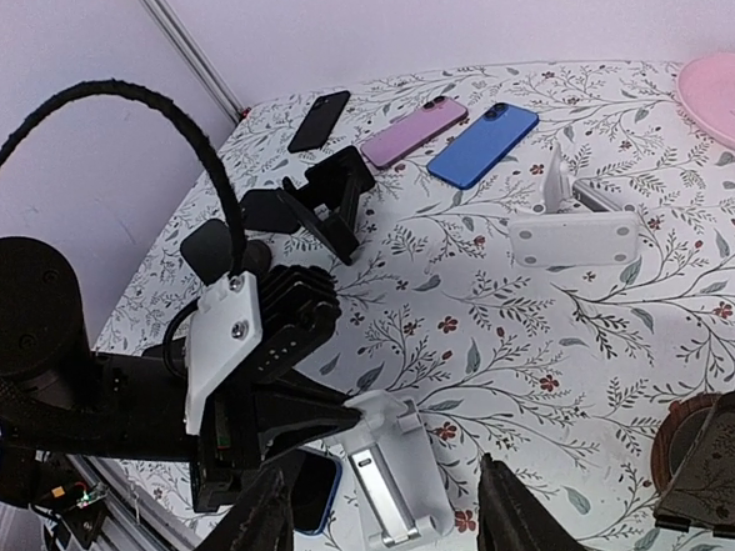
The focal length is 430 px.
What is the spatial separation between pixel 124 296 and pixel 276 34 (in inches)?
20.83

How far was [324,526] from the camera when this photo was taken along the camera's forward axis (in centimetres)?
30.8

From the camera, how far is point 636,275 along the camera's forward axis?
0.31m

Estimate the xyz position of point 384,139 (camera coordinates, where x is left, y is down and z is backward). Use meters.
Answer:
(-0.022, -0.184, -0.555)

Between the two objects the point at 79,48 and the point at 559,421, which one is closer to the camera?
the point at 559,421

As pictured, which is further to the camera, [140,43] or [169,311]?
[140,43]

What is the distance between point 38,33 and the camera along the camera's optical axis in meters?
0.49

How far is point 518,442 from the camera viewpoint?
288mm

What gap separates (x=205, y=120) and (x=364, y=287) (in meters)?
0.63

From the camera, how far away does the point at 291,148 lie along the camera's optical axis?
0.65 m

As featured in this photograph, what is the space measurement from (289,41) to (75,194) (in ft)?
1.53

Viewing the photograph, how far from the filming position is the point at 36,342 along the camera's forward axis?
11.1 centimetres

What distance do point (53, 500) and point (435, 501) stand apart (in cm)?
48.2

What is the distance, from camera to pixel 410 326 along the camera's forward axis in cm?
38.6

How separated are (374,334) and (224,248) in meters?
0.21

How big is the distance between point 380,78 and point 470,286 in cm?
46.6

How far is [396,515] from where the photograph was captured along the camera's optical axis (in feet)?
0.81

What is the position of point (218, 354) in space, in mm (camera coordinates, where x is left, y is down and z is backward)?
(62, 33, -167)

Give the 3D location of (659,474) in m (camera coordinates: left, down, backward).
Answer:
(-0.198, 0.138, -0.222)

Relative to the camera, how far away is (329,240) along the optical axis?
42.4 cm

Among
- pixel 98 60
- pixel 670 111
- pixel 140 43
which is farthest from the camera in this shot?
pixel 140 43

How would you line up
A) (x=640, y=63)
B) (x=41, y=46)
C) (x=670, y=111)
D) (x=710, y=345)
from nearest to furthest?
(x=710, y=345) → (x=670, y=111) → (x=640, y=63) → (x=41, y=46)

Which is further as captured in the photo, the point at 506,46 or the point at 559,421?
the point at 506,46
